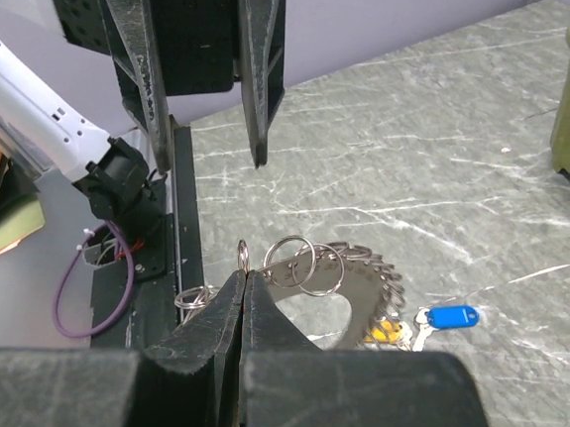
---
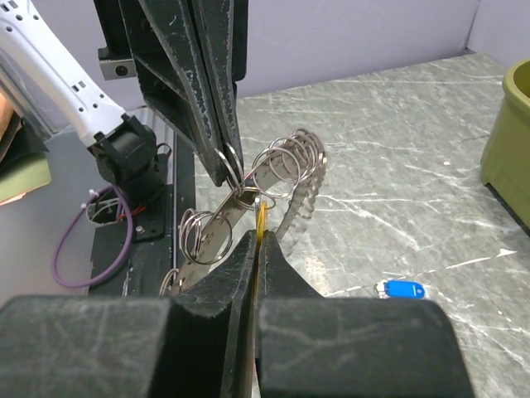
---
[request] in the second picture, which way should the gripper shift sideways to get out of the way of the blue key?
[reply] left
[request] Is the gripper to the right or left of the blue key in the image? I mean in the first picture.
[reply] left
